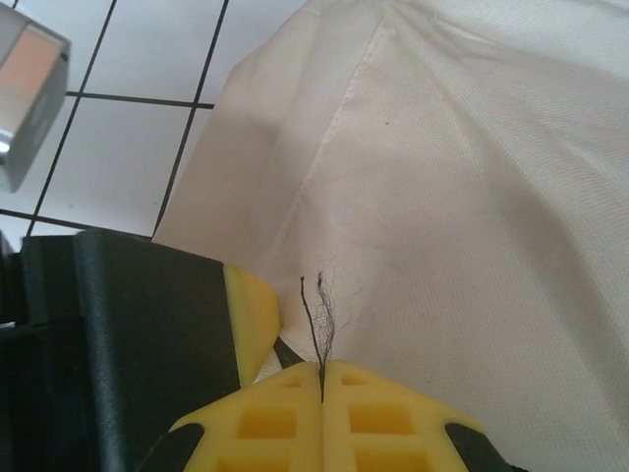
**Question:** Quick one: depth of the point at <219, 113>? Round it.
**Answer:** Maybe 27 cm.

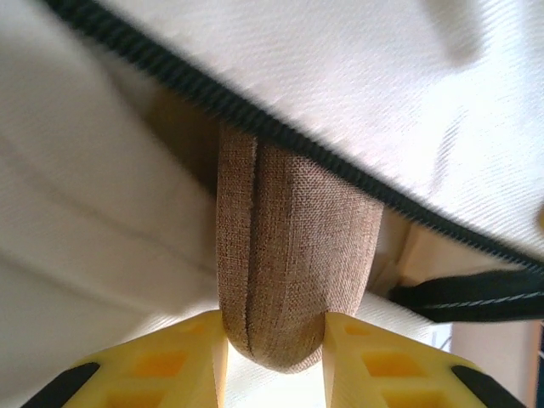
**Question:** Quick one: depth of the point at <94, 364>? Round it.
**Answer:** Maybe 6 cm.

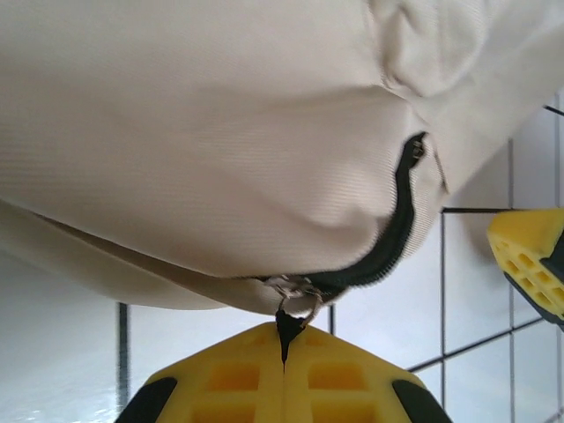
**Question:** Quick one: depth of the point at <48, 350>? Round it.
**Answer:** Maybe 11 cm.

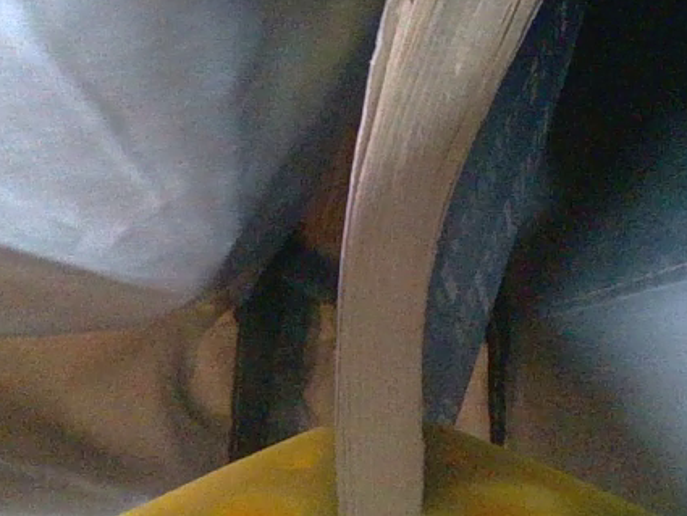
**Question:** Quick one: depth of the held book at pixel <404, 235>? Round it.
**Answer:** Maybe 7 cm.

